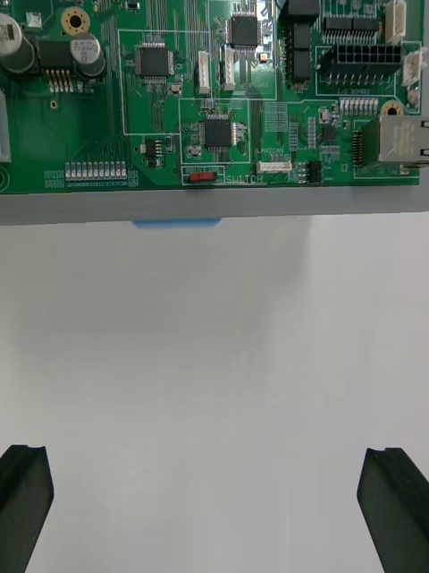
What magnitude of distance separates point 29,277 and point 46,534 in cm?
20.3

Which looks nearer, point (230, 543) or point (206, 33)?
point (206, 33)

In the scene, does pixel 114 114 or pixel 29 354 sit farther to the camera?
pixel 29 354

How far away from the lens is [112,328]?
10.76 inches

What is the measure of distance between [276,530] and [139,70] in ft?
1.102

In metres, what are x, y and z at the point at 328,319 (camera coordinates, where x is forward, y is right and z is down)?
(0.289, 0.098, 0.026)

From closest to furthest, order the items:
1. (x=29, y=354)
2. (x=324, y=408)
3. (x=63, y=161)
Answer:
(x=63, y=161), (x=29, y=354), (x=324, y=408)

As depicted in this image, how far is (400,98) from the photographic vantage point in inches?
5.46

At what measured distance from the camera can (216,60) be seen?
0.426 feet

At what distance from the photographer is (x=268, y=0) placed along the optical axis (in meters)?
0.129

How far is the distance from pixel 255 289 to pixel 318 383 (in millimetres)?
96

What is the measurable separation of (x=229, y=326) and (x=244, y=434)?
9.0 cm

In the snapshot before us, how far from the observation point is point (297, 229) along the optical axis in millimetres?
281

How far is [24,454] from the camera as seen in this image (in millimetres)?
84

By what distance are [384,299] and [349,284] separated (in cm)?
3.3

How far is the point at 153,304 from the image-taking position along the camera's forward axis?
27.5 centimetres

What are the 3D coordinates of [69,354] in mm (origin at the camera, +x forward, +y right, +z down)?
(272, -109, 52)

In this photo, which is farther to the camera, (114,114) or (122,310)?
(122,310)

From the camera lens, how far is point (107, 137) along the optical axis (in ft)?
0.423

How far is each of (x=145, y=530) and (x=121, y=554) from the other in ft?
0.094

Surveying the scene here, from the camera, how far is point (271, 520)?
0.949ft

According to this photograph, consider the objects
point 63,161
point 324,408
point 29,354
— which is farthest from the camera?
point 324,408

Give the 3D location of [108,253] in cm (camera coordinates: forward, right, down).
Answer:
(26.9, -7.7, -2.6)
